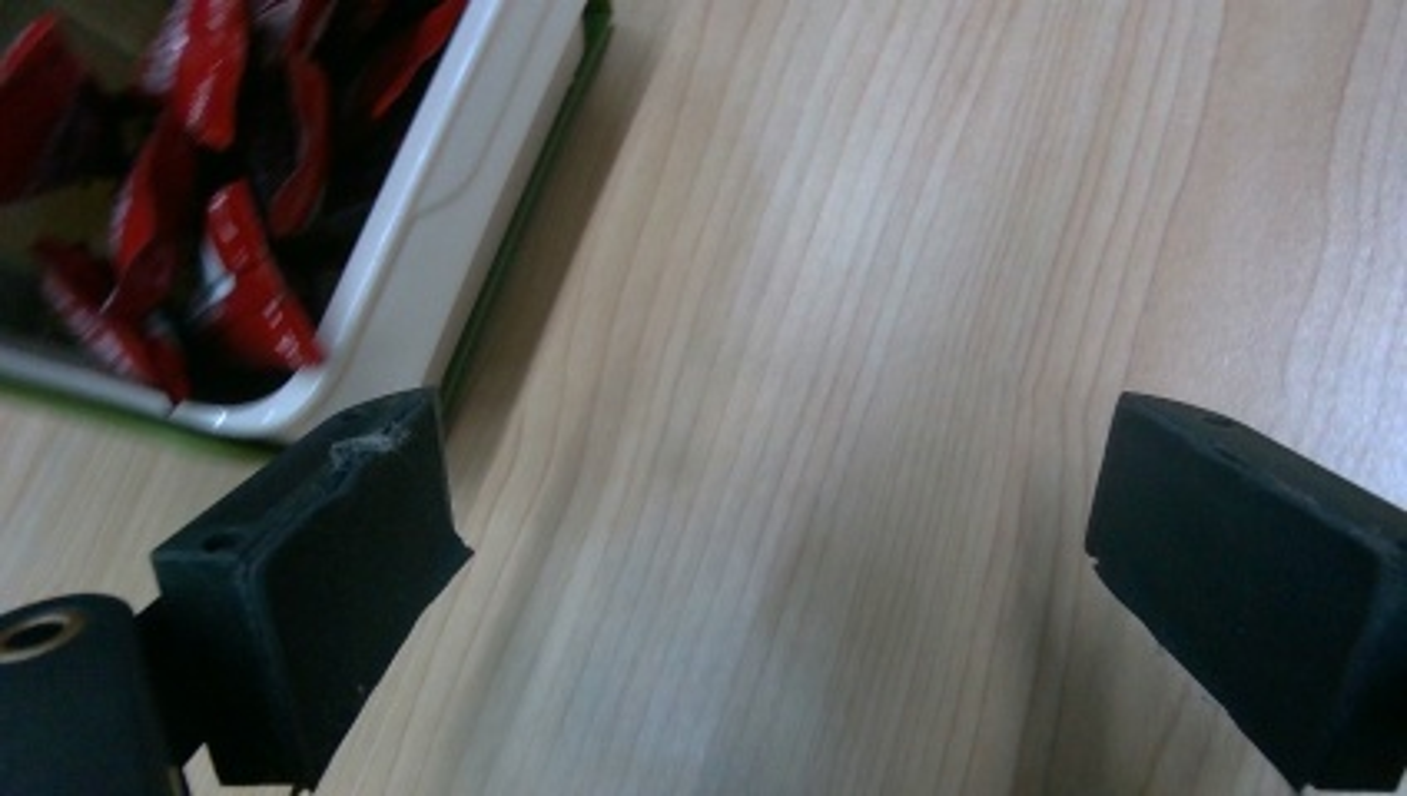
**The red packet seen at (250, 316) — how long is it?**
Approx. 26 millimeters.

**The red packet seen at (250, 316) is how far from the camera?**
Approx. 115 millimeters.

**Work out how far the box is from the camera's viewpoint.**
Approx. 139 millimeters.

